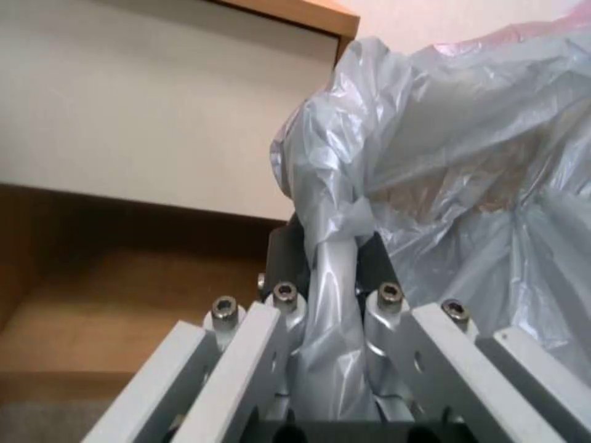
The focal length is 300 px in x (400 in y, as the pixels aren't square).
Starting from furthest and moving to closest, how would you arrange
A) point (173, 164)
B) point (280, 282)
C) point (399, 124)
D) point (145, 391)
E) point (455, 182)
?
point (173, 164) → point (455, 182) → point (399, 124) → point (280, 282) → point (145, 391)

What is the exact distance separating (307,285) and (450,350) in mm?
49

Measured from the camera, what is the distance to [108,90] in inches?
9.71

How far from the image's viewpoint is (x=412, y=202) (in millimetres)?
163

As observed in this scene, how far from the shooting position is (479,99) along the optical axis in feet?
0.431

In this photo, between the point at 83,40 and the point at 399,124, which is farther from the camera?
the point at 83,40

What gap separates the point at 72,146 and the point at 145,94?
7.7cm

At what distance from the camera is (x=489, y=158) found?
0.152 meters

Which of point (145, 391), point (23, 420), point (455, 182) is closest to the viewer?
point (145, 391)

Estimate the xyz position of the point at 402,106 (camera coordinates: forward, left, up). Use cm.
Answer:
(12.4, -4.4, 3.5)

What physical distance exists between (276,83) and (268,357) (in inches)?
8.58

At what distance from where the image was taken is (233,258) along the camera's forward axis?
0.588 m

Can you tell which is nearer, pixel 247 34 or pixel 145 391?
pixel 145 391

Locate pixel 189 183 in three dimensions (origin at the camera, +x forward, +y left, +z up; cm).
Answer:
(29.2, 10.3, 2.7)

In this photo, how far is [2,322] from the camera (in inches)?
15.67

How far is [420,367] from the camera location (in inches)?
3.24

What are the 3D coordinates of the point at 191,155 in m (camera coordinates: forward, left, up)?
(0.280, 0.098, 0.045)

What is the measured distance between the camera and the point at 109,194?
286 millimetres

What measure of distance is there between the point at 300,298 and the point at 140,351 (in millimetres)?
416

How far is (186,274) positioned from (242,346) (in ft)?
1.634

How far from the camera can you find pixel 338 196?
0.109 meters

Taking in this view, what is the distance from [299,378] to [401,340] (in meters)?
0.032

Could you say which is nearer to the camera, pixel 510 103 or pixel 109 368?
pixel 510 103
